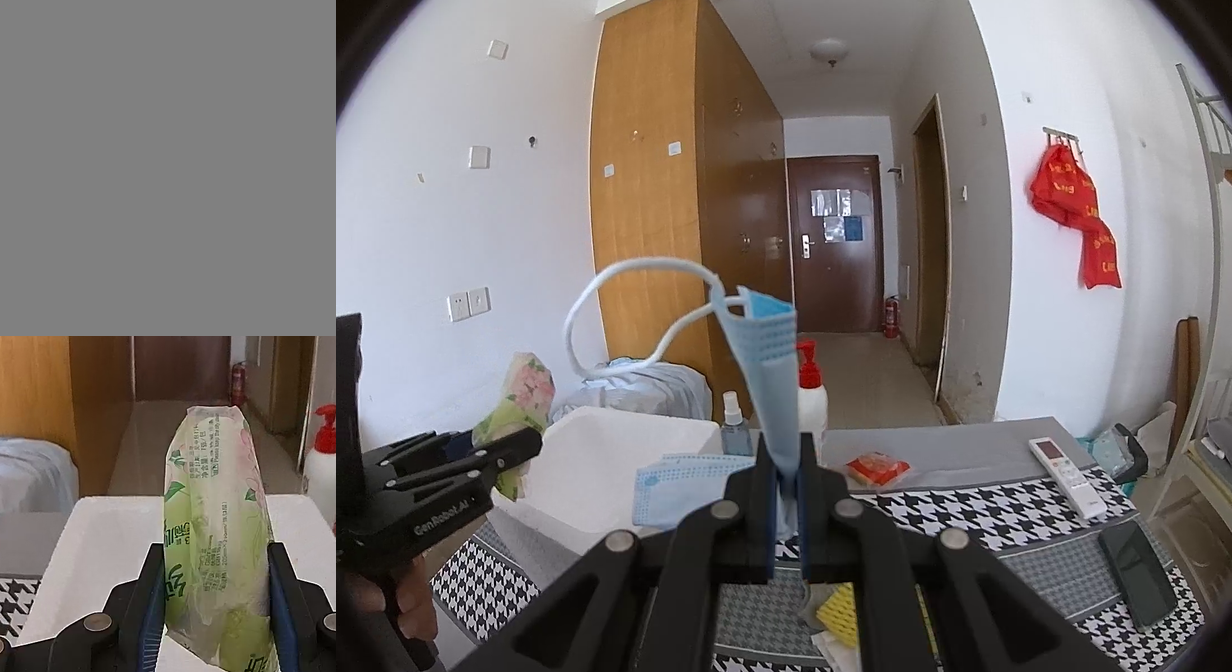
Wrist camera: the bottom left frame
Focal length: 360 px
The breadth of the green flowered tissue pack at [213, 520] is about 0.030 m.
Relative to the camera, the white foam box at [95, 551] sits at a depth of 0.223 m.
From the viewpoint of this photo, the green flowered tissue pack at [213, 520] is 0.103 m away.
